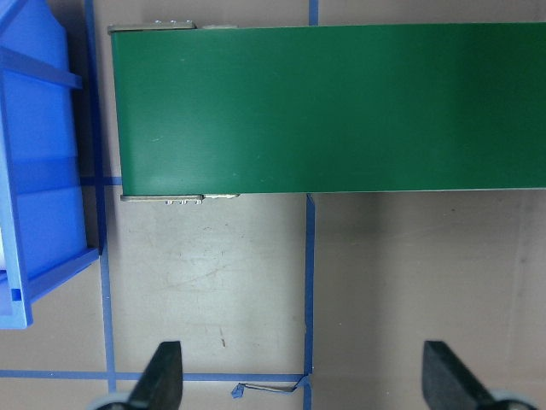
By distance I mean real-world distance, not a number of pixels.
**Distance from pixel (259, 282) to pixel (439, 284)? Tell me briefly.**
Straight line: 0.210 m.

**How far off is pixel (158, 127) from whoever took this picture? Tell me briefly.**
Approximately 0.372 m.

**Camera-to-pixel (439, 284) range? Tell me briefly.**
Approximately 0.460 m.

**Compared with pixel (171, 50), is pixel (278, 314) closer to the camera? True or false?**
False

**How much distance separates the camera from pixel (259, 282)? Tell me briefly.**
About 0.463 m.

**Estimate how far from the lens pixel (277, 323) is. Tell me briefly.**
Pixel (277, 323) sits about 0.470 m away.

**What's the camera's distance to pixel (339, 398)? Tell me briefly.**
About 0.483 m.

